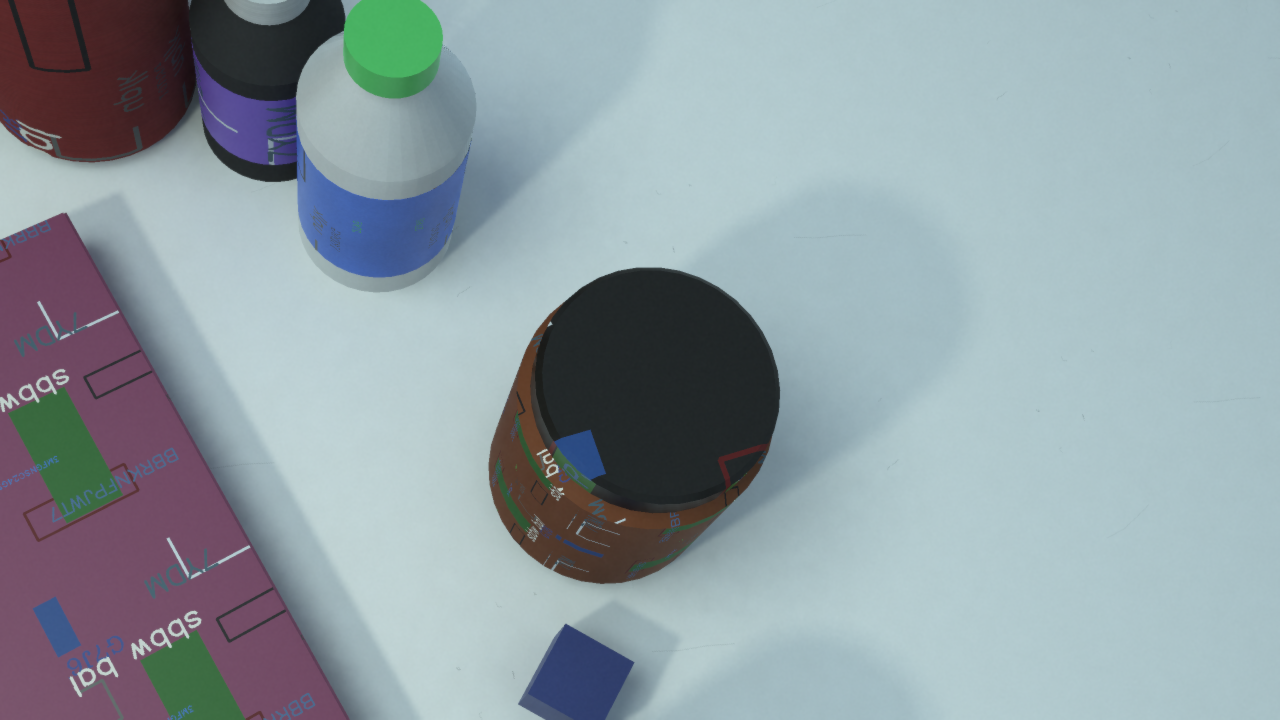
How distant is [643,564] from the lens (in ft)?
1.784

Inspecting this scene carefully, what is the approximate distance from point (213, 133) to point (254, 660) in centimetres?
19.9

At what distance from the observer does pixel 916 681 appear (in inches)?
23.06

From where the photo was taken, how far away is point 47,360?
533 millimetres

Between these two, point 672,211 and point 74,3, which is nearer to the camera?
point 74,3

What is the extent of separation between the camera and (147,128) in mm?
578

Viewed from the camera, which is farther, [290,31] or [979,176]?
[979,176]

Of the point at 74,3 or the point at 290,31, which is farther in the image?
the point at 290,31

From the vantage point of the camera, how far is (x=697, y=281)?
50.0cm

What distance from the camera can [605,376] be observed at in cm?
48.3

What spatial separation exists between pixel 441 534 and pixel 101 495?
11.9 cm

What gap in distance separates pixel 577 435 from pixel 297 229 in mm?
182

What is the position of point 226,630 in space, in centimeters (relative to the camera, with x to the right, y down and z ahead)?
(-13.6, 8.9, 51.4)

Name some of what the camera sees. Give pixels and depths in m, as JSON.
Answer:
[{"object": "jar", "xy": [632, 424], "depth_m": 0.480}]

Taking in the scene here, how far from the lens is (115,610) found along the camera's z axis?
0.510 metres

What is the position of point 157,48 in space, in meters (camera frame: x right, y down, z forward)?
(-0.167, -0.108, 0.539)

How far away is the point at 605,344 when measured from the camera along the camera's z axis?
48.7 cm

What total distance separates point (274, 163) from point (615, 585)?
20.3cm
